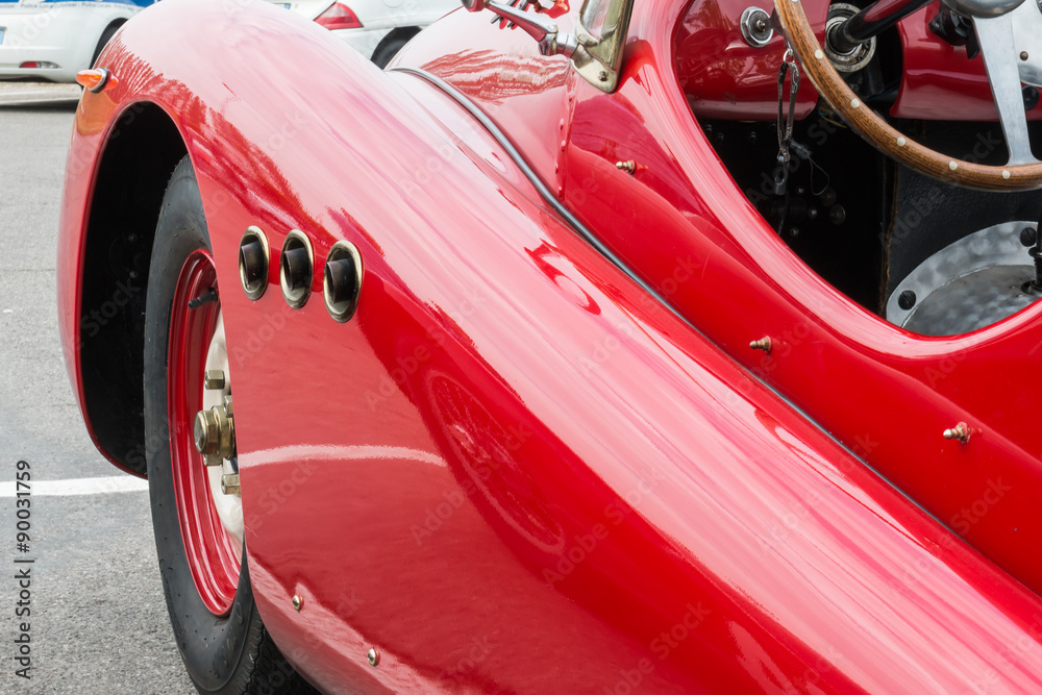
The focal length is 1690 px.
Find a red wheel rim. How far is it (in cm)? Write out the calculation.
Location: (185, 460)
Opposite edges: (185, 259), (214, 613)
Size in pixels = sqrt((214 - 185)^2 + (613 - 259)^2) = 355 px
Physical size: about 41.0 cm
Depth = focal length * physical size / size in pixels = 1690 * 41.0 / 355 = 195.2 cm
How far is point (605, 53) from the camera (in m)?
1.583
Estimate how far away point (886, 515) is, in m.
1.325
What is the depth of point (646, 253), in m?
1.536
